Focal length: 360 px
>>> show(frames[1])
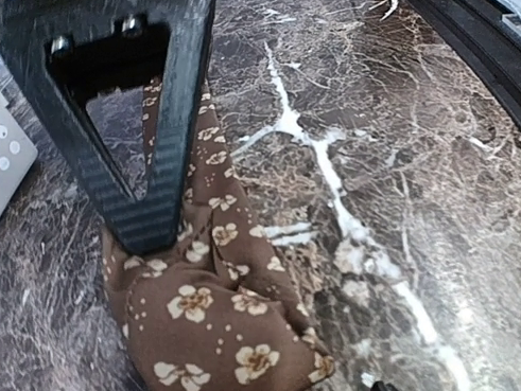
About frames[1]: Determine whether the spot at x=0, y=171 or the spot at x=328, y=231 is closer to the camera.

the spot at x=328, y=231

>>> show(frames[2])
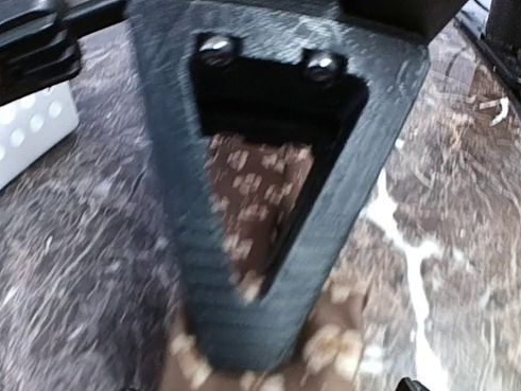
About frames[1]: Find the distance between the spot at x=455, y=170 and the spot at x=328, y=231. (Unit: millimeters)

about 62 mm

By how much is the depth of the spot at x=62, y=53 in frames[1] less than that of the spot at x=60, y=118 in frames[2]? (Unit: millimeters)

108 mm

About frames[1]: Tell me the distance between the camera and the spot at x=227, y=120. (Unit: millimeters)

about 199 mm

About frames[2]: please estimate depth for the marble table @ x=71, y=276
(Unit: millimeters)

about 131 mm

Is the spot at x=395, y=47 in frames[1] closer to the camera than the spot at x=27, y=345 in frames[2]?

no

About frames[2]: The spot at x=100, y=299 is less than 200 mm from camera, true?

yes

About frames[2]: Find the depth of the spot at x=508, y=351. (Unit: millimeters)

about 100 mm

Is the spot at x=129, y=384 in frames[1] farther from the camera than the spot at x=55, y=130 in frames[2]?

no

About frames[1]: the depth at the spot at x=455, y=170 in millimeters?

about 139 mm

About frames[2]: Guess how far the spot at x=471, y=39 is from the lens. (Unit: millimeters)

about 345 mm

